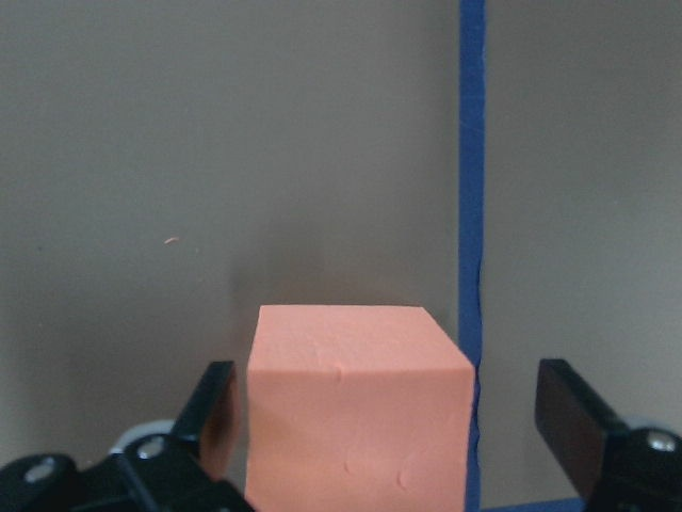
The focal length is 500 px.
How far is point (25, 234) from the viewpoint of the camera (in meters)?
0.17

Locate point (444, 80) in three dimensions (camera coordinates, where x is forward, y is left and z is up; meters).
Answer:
(0.180, -0.034, 0.063)

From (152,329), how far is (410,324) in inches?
3.69

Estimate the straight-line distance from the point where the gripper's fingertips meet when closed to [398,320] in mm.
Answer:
23

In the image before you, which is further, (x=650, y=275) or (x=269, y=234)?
(x=650, y=275)

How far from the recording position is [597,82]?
0.19 meters

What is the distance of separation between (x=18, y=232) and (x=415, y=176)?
14.1cm

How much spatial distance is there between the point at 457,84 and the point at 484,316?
0.09m

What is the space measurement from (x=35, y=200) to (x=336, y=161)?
0.342ft

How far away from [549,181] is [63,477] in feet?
0.58

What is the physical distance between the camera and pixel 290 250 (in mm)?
184

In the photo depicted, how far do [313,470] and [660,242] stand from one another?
16.4 centimetres

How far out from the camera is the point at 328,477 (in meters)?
0.13

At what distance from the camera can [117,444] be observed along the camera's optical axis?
0.18m

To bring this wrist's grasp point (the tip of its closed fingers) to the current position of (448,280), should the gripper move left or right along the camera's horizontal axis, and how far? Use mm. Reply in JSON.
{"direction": "right", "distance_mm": 27}

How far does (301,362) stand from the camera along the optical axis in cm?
13.4

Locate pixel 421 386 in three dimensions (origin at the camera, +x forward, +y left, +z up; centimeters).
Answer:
(13.3, -1.9, -3.5)

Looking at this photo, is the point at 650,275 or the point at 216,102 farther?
the point at 650,275

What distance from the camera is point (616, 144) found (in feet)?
0.63

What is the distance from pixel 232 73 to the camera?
0.17m

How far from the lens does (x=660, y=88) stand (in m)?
0.19

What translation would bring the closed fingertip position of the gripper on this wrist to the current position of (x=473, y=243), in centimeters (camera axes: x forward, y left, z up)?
(3.3, -3.6, 4.3)

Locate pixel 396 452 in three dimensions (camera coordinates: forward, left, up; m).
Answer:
(0.135, -0.013, -0.054)

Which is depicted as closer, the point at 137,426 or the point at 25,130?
the point at 25,130

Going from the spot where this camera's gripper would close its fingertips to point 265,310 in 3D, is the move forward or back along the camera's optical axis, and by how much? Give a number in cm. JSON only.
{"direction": "forward", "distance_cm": 1.9}
